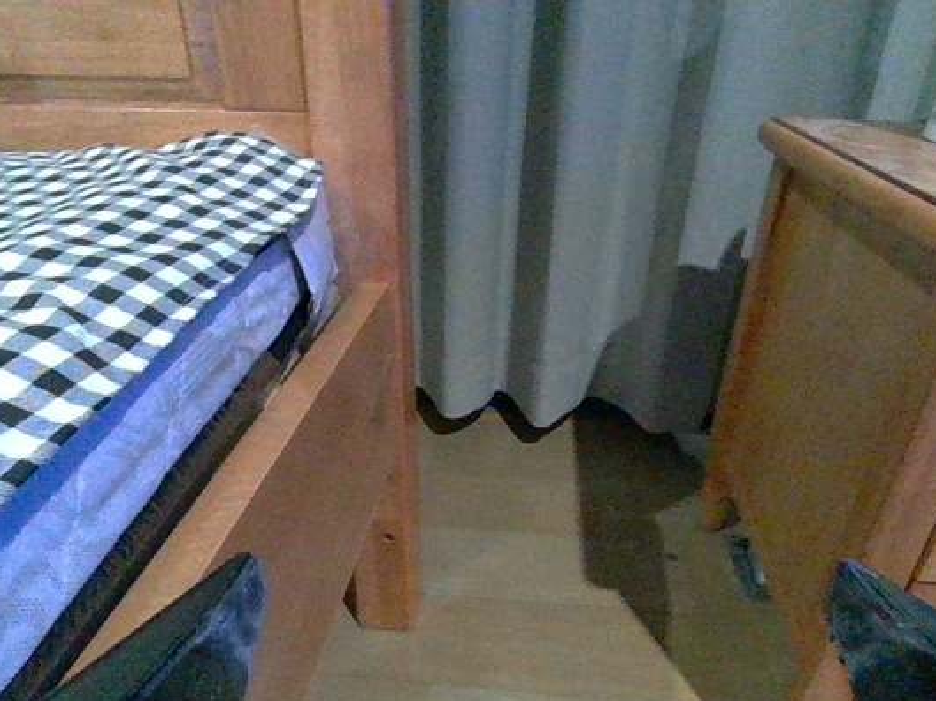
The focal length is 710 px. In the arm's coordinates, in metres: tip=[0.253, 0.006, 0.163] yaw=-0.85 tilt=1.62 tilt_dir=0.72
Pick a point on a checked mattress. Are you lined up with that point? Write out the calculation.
Checked mattress: at (75, 266)
Where the gripper would land if lowered straight down: below the image
Offset right in the image ~ -0.170 m
Offset up in the image ~ 0.199 m
Image right, in the arm's axes = (cos(yaw), sin(yaw)) = (cos(-0.85), sin(-0.85)) = (0.660, -0.751)
Image up, in the arm's axes = (-sin(yaw), cos(yaw)) = (0.751, 0.660)
Move = offset right * image right + offset up * image up = -0.170 * (0.660, -0.751) + 0.199 * (0.751, 0.660) = (0.037, 0.259) m
Goal = tip + move = (0.253, 0.006) + (0.037, 0.259) = (0.290, 0.265) m
Length of the move = sqrt(0.037**2 + 0.259**2) = 0.262 m
Lined up (within 0.02 m)? 0.262 >= 0.02, so no
